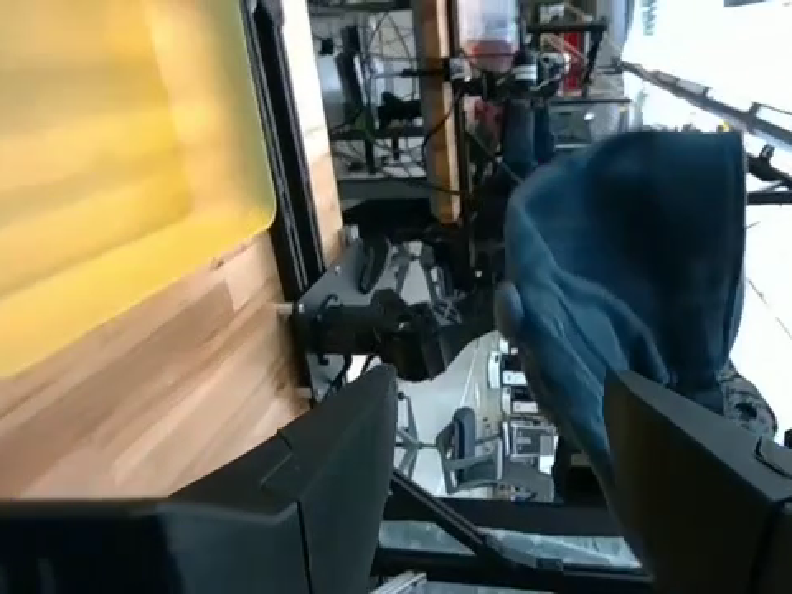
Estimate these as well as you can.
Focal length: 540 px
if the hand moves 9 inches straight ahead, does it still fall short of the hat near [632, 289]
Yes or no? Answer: no
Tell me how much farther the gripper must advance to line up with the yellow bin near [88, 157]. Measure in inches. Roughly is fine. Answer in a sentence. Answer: The yellow bin near [88, 157] lies ahead of the gripper tips, along the gripper axis, by 10 inches.
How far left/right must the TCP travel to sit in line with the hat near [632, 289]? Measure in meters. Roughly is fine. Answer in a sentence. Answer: Measured left/right from the fingertips, the hat near [632, 289] sits 0.05 meters right.
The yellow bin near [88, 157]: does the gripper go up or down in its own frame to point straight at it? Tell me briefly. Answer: You'd move up.
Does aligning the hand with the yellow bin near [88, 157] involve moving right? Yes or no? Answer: no
